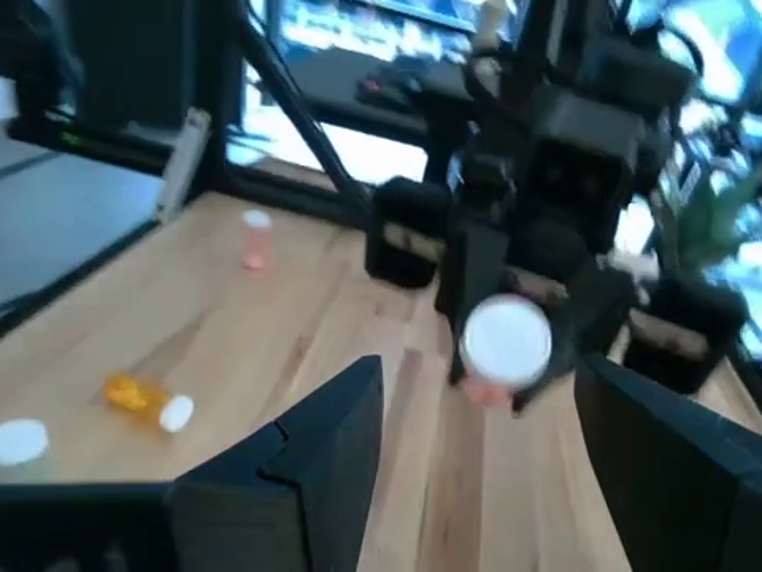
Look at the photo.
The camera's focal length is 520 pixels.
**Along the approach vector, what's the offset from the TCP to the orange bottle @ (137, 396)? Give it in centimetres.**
Roughly 23.3 centimeters

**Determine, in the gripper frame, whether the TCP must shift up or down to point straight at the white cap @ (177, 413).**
Down

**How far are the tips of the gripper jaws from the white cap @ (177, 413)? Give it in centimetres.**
Roughly 34.1 centimeters

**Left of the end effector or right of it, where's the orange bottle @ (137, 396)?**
Left

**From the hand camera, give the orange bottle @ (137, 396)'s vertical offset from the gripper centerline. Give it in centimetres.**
Down: 15.6 centimeters

